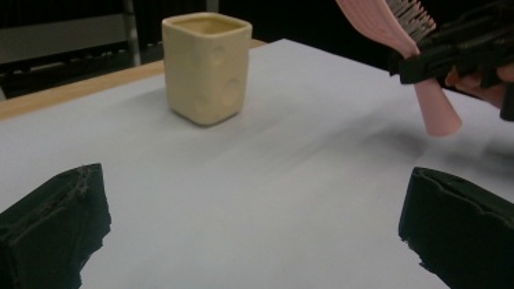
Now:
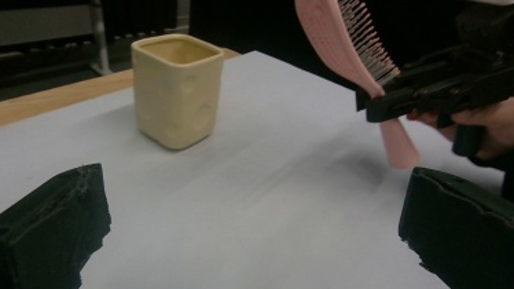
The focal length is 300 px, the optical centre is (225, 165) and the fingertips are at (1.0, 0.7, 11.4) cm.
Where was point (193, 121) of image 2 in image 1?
[222, 95]
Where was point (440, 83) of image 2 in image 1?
[483, 36]
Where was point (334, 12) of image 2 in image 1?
out of view
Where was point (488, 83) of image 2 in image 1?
out of view
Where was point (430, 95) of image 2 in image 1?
[472, 49]
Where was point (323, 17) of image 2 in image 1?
out of view
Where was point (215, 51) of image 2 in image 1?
[242, 25]
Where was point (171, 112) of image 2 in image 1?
[200, 85]
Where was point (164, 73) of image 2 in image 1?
[192, 45]
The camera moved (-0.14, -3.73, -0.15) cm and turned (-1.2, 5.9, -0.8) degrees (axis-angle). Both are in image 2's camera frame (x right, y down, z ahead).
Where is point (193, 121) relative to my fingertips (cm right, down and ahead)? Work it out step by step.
In image 1: (222, 95)
Lens distortion: small
Corrected for the turn = (222, 95) rotated by (1.2, -5.9, 0.8) degrees = (192, 88)
Shift in y = 88 - 121 = -33 px
Pixels from centre = 88 - 165 = -77 px
Depth = (focal length * move down - pixels from centre * move ahead) / shift = (300 * (-3.73) - (-77) * (-0.15)) / (-33) = (-1119 - 11.55) / (-33) = -1130.55 / (-33) = 34.3 cm
Right of the camera = (x - centre x) * depth / focal length = (193 - 225) * 34.3 / 300 = -3.7 cm
Down from the camera = (y - centre y) * depth / focal length = (121 - 165) * 34.3 / 300 = -5.0 cm
Offset = (right, down, depth) - fingertips = (-3.7, -5.0, 34.3) - (1.0, 0.7, 11.4) = (-4.7, -5.7, 22.9) cm
Between the fingers? no
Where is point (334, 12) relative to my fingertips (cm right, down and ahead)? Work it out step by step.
In image 1: out of view, so can't triangulate
Estimated depth ~ 22.3 cm
Right of the camera ~ 8.2 cm
Down from the camera ~ -11.5 cm
Offset = (right, down, depth) - fingertips = (8.2, -11.5, 22.3) - (1.0, 0.7, 11.4) = (7.2, -12.2, 10.9) cm
Between the fingers? no
